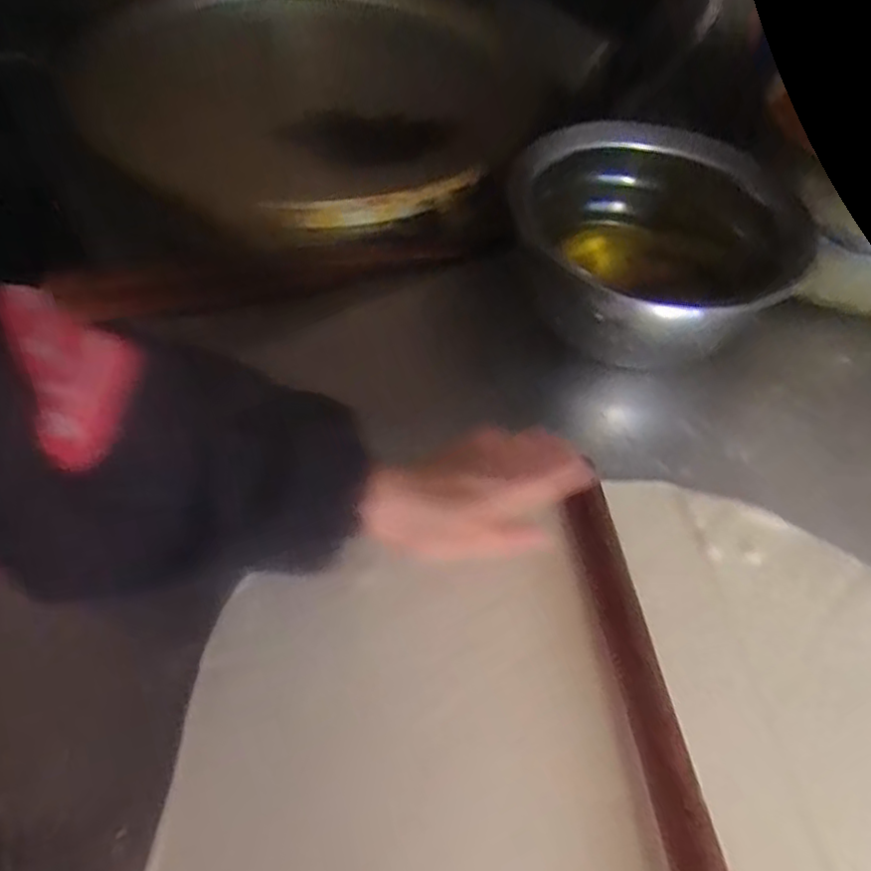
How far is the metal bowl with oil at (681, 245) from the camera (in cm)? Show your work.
Endpoints: (516, 233), (817, 233)
True span ~ 27.7 cm
Span in the image = 817 - 516 = 301 px
Focal length ~ 660 px
Distance = focal length * true span / span in the image = 660 * 27.7 / 301 = 60.7 cm
